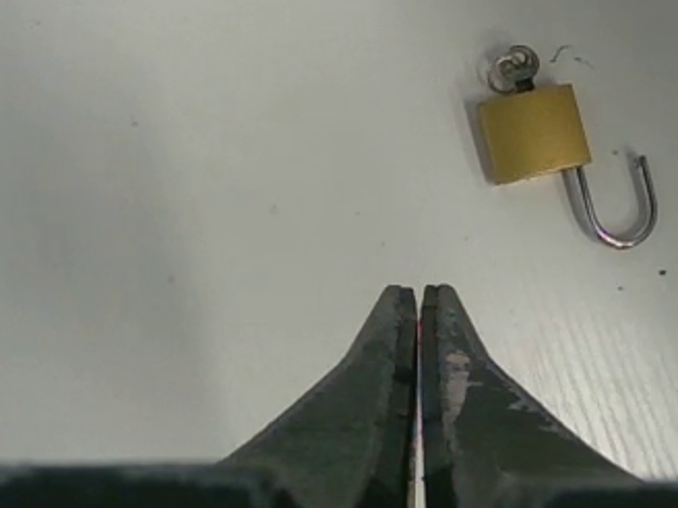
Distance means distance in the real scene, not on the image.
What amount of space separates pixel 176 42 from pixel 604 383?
0.664 ft

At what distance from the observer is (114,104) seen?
1.087ft

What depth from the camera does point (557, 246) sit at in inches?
12.98

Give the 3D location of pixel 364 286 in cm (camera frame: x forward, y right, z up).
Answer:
(32.7, 1.0, -1.1)

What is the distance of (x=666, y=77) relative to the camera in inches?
13.23

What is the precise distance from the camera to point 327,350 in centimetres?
32.5

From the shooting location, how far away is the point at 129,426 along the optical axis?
322 mm

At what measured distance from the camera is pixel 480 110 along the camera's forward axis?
1.060ft

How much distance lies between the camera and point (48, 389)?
0.322 meters

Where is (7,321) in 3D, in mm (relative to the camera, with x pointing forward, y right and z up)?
(324, -114, -23)

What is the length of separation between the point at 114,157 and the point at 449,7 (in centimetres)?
13.7

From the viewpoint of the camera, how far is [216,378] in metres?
0.324

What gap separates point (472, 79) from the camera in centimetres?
33.5

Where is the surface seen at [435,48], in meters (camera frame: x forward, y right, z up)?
(0.336, 0.037, 0.079)

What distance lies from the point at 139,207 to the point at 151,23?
0.226ft

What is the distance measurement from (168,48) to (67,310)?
101 millimetres

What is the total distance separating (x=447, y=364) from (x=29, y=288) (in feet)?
0.810

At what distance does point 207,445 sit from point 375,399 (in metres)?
0.234
